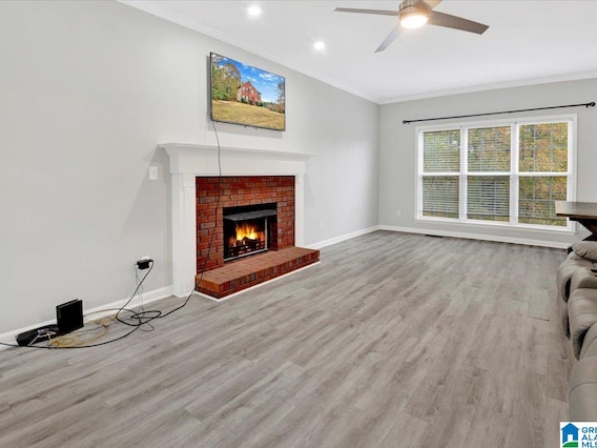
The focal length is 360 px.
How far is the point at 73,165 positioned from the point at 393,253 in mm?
4239

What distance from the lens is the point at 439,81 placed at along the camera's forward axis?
602 centimetres

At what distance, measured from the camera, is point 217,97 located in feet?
12.6

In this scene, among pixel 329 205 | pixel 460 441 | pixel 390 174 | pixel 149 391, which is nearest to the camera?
pixel 460 441

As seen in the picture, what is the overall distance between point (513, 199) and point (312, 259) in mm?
3996

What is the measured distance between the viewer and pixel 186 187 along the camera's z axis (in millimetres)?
3472

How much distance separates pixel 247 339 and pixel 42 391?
1.24 m

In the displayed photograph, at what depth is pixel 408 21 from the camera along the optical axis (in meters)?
2.66

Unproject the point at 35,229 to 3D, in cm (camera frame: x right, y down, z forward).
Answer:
(-194, 4, 260)

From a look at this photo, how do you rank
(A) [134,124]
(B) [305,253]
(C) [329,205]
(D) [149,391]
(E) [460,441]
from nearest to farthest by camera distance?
(E) [460,441] < (D) [149,391] < (A) [134,124] < (B) [305,253] < (C) [329,205]

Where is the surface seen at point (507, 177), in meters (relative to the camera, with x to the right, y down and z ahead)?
(3.64, -0.82, 6.34)

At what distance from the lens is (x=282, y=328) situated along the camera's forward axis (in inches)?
110

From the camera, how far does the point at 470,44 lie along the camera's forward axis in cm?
437

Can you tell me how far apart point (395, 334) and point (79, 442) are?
2.04m

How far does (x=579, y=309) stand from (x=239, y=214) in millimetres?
3275

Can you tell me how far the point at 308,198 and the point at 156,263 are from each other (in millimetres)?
2697

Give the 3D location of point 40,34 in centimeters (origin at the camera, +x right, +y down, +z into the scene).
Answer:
(-188, -138, 257)

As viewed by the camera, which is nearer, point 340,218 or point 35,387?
point 35,387

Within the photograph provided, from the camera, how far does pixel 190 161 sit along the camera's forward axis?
346 cm

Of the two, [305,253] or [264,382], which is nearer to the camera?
[264,382]

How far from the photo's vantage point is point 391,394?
1944 millimetres

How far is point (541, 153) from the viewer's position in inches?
237

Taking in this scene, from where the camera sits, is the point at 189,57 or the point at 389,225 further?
the point at 389,225
